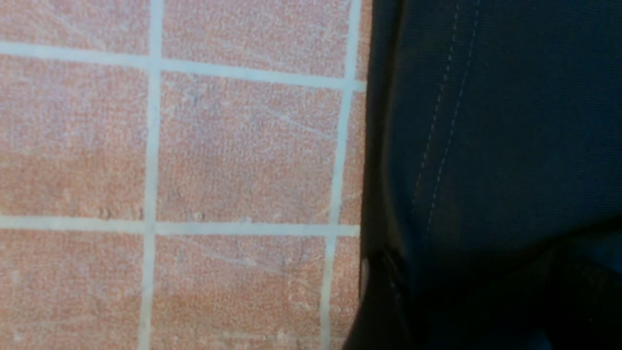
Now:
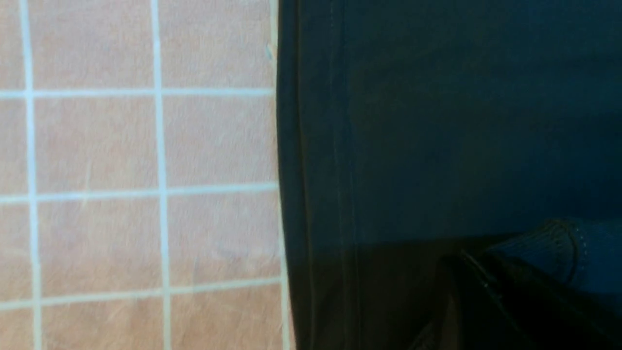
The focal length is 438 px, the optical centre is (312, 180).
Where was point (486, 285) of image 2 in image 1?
on the gripper
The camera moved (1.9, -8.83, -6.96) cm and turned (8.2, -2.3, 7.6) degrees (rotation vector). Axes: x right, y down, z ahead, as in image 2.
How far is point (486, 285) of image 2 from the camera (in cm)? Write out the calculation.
In image 1: it moves with the camera, so can't triangulate
Depth ≈ 10.0 cm
